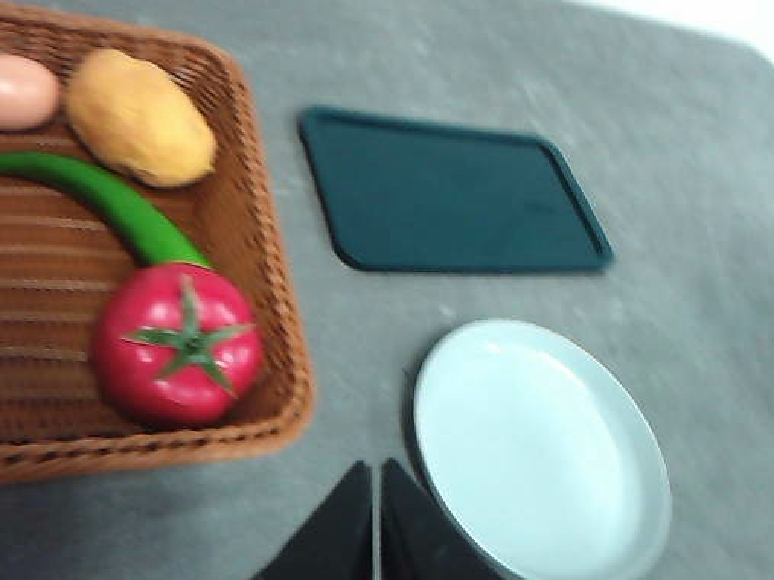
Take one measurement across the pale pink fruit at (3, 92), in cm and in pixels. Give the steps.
Physical span ≈ 4.3 cm
Endpoints: (3, 54), (3, 131)
Span in pixels = 131 - 54 = 77 px
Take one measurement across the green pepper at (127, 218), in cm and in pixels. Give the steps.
Physical span ≈ 13.1 cm
Endpoints: (9, 152), (207, 262)
Span in pixels = √((207 - 9)² + (262 - 152)²) = 227 px
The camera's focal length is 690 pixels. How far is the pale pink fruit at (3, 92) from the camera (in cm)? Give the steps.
Distance = focal length × physical span / span in pixels = 690 × 4.3 / 77 = 38.5 cm
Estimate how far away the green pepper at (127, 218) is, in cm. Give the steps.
Distance = focal length × physical span / span in pixels = 690 × 13.1 / 227 = 39.8 cm
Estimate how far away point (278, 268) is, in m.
0.379
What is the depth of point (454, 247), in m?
0.538
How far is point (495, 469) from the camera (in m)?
0.436
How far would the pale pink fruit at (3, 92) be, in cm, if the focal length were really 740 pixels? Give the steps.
Distance = focal length × physical span / span in pixels = 740 × 4.3 / 77 = 41.3 cm
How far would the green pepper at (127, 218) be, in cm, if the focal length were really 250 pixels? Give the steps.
Distance = focal length × physical span / span in pixels = 250 × 13.1 / 227 = 14.4 cm
